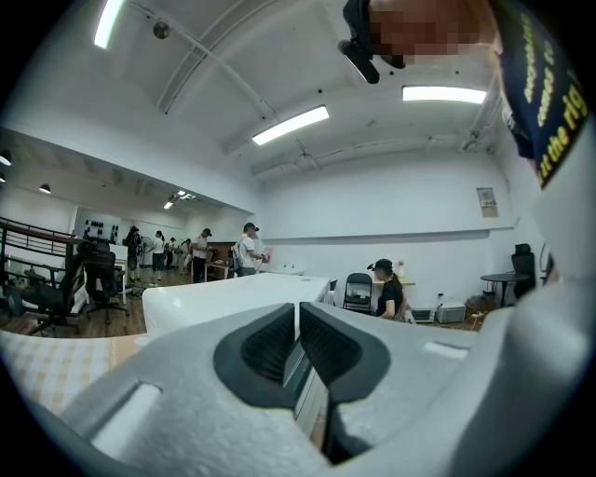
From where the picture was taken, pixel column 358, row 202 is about 249 cm away.
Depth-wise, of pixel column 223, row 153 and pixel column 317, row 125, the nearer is pixel column 317, row 125.
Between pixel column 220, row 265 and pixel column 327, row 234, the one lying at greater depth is pixel column 220, row 265.
